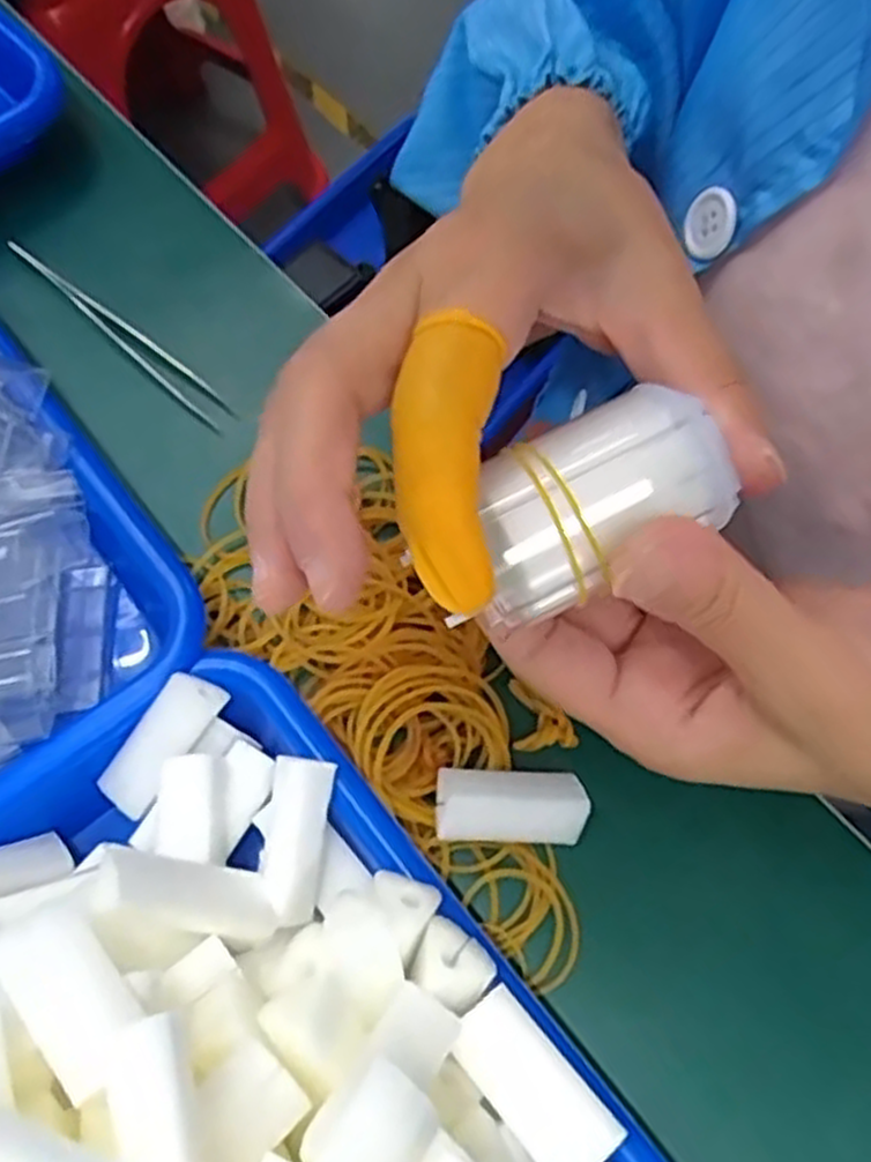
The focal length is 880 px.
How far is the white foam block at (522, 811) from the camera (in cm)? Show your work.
Endpoints: (435, 804), (590, 810)
Physical size ≈ 4.8 cm
Apparent size = √((590 - 435)² + (810 - 804)²) = 155 px
Depth = focal length × physical size / apparent size = 880 × 4.8 / 155 = 27.3 cm
